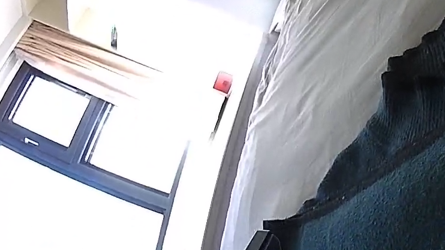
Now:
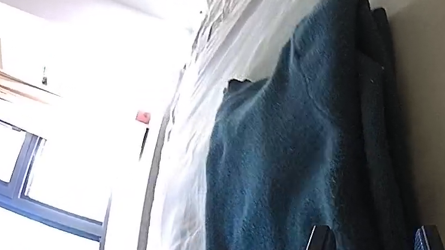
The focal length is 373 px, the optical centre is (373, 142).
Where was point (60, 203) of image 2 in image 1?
[124, 171]
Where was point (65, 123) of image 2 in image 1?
[133, 89]
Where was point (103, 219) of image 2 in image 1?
[170, 190]
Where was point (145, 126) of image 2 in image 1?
[224, 95]
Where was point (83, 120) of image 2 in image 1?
[152, 87]
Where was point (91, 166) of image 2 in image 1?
[158, 134]
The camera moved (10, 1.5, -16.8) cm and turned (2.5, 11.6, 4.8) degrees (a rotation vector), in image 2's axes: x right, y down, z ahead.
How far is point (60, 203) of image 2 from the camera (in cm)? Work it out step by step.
Match in image 1: (124, 171)
Lens distortion: too large to triangulate
Depth ~ 197.1 cm
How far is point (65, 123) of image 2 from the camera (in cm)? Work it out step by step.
Match in image 1: (133, 89)
Lens distortion: too large to triangulate
Depth ~ 210.4 cm
